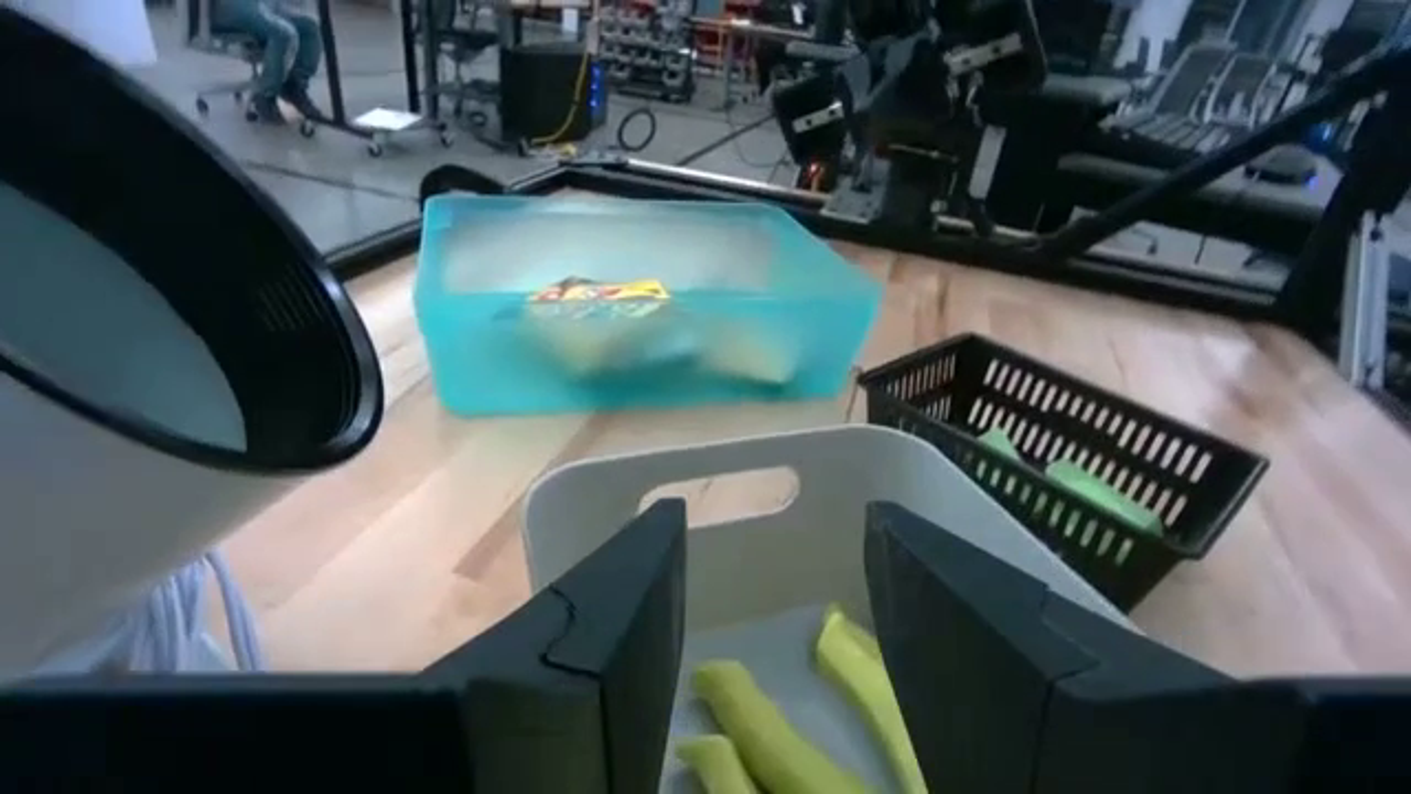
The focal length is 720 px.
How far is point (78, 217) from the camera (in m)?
0.176
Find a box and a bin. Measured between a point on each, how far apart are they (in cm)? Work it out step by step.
Box: at (752, 334), depth ≈ 43.6 cm
Bin: at (966, 387), depth ≈ 46.0 cm
Gap across the image ≈ 14.3 cm
Depth gap = 46.0 − 43.6 = 2.4 cm
Straight-line distance = √(gap across the image² + depth gap²) = √(14.3² + 2.4²) = 14.5 cm
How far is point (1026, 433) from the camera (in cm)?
44.4
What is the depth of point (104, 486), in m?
0.121
